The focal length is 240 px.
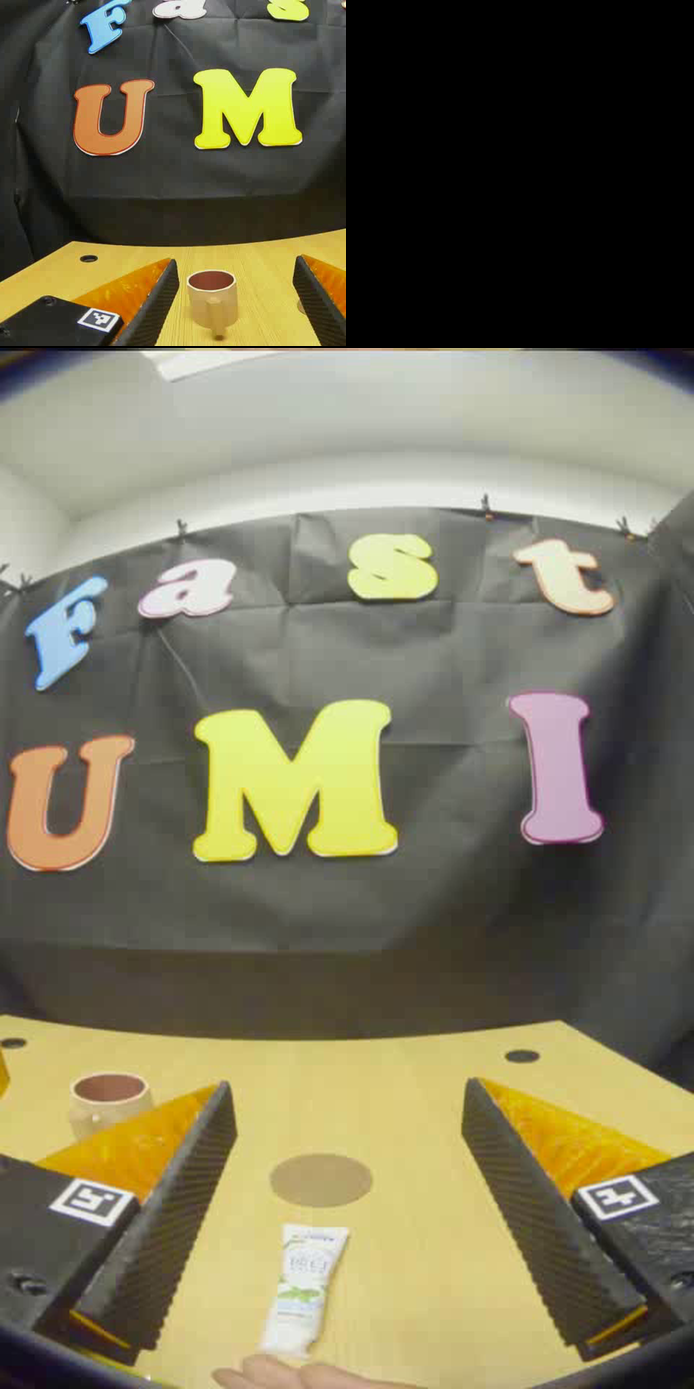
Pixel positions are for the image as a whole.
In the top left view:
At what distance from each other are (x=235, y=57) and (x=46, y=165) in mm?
774

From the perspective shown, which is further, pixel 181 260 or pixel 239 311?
pixel 181 260

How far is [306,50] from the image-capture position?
61.6 cm

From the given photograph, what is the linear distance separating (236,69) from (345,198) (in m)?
0.594

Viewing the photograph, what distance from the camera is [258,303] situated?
1.086ft

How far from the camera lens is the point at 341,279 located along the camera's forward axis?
8.5cm

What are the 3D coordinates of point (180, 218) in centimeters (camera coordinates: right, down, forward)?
(1.9, 15.1, 68.5)

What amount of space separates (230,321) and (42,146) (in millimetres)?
805

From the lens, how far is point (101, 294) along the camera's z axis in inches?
3.92

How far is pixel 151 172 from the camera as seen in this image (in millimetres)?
704

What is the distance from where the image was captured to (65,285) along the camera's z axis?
424mm

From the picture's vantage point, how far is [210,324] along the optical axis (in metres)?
0.254

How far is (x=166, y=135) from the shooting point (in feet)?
2.297

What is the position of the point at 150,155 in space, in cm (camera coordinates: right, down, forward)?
(-6.9, -5.8, 70.7)

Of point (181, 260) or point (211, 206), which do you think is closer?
point (181, 260)

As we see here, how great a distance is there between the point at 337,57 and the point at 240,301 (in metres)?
0.901

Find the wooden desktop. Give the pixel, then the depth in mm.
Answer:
(269, 343), 224 mm

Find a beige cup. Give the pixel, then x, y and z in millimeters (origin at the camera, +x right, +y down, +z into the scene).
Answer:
(212, 299), at (40, 184, 260)

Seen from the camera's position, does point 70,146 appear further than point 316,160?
Yes
